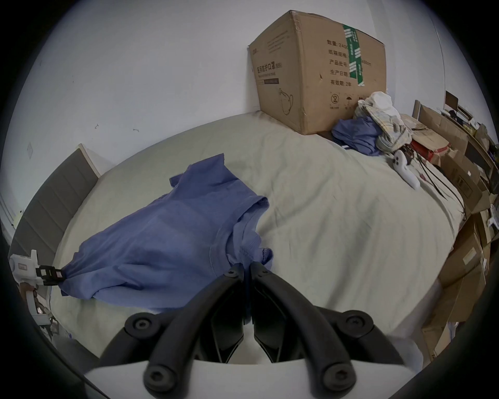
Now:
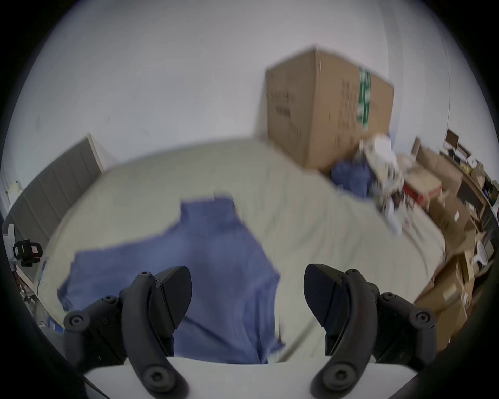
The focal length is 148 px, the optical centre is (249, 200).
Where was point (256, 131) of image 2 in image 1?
[247, 108]
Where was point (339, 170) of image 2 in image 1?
[340, 129]
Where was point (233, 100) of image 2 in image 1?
[219, 81]
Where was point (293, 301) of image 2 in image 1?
[308, 273]
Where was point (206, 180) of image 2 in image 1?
[198, 158]
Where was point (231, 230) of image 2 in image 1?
[224, 196]
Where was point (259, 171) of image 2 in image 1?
[253, 140]
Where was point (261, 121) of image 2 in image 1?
[252, 98]
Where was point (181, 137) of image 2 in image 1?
[173, 127]
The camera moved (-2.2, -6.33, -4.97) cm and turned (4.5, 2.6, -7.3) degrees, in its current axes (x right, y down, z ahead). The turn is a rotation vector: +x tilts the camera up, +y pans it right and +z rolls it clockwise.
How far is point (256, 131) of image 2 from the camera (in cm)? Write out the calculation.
In image 1: (247, 108)
Lens distortion: too large to triangulate
Depth ≈ 104.9 cm
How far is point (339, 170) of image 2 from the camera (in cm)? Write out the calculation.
In image 1: (340, 129)
Lens distortion: too large to triangulate
Depth ≈ 53.3 cm
